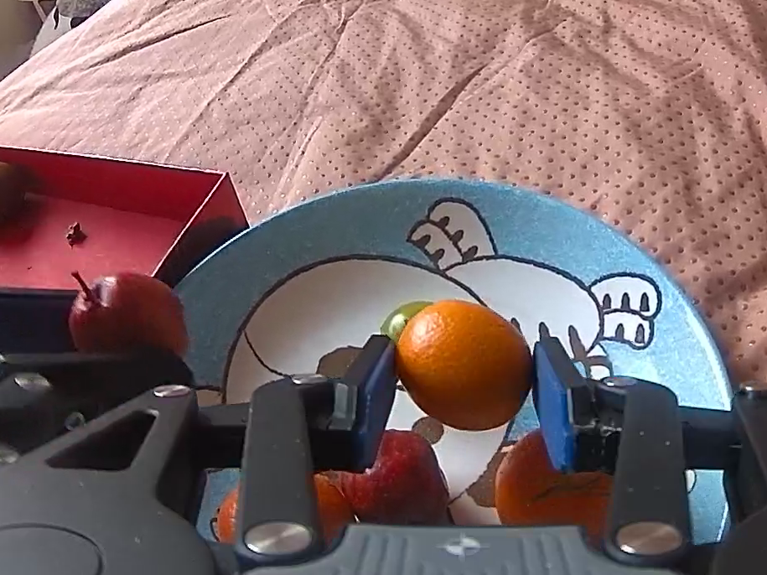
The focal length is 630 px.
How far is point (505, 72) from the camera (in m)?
0.328
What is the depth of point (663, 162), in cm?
25.6
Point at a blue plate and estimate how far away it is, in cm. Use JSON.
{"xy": [291, 298], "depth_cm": 23.6}
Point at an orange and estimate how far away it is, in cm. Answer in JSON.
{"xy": [463, 362], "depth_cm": 12.9}
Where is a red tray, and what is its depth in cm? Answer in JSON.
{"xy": [152, 219], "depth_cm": 28.2}
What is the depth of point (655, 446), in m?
0.078
